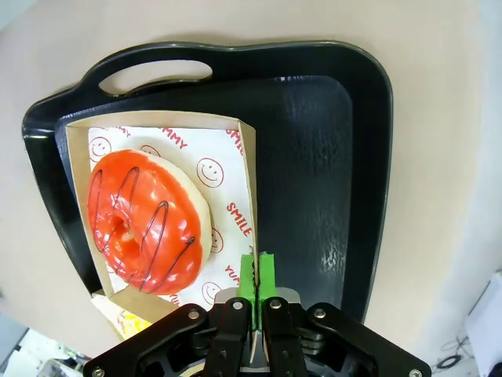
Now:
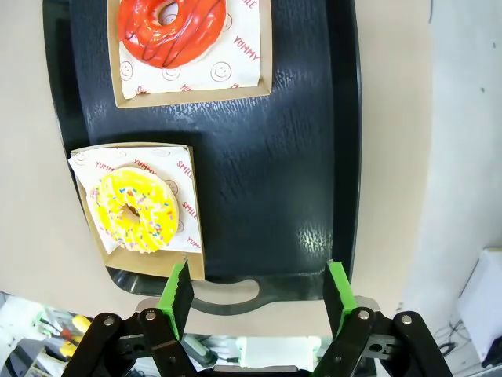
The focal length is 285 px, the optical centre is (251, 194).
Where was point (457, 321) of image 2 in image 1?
[464, 337]
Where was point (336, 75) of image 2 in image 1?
[350, 261]
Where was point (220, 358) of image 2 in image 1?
out of view
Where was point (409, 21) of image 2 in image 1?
[445, 198]
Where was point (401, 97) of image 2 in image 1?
[415, 270]
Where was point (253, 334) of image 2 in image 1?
out of view
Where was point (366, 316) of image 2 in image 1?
on the gripper
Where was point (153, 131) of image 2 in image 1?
hidden
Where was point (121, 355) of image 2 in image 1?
on the gripper
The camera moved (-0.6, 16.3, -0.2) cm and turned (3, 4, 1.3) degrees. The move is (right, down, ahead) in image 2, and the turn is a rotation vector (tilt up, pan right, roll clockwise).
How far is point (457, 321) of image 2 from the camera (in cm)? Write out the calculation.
In image 1: (464, 337)
Lens distortion: too large to triangulate
Depth ≈ 151.1 cm
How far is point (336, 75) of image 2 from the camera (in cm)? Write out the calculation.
In image 1: (350, 261)
Lens distortion: too large to triangulate
Depth ≈ 21.8 cm
